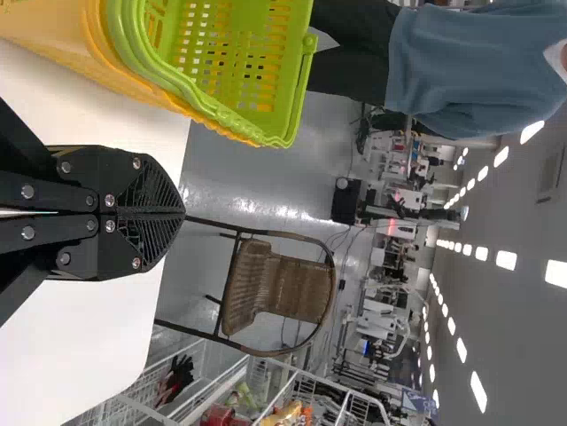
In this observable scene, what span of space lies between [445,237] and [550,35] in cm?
761.6

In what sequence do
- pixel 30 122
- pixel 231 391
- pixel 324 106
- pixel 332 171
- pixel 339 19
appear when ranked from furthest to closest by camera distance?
1. pixel 332 171
2. pixel 324 106
3. pixel 231 391
4. pixel 339 19
5. pixel 30 122

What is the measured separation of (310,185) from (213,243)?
67.67 inches

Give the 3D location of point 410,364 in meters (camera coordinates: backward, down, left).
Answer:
(-8.441, 3.740, -2.995)

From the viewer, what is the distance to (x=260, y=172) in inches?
97.34

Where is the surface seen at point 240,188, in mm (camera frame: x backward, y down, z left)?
(-2235, -142, 299)

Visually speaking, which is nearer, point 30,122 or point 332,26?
point 30,122

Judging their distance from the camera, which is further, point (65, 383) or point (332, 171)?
point (332, 171)

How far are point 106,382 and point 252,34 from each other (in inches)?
20.84

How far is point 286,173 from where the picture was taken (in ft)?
9.603

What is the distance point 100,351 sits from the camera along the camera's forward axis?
491mm

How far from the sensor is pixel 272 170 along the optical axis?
104.14 inches

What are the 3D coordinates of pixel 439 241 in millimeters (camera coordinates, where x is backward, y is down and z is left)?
(-8280, 739, -3623)

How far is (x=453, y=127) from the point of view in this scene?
4.585ft

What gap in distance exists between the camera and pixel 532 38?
123.0 cm

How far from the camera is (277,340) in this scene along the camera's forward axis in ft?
12.007

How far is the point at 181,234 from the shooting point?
1763mm

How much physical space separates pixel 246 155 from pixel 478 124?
1343 mm

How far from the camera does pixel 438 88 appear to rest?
1.319 metres

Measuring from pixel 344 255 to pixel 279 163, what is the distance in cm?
355.2

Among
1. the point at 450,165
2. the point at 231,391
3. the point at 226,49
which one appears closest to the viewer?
the point at 226,49

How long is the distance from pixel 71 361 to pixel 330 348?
661.7 centimetres
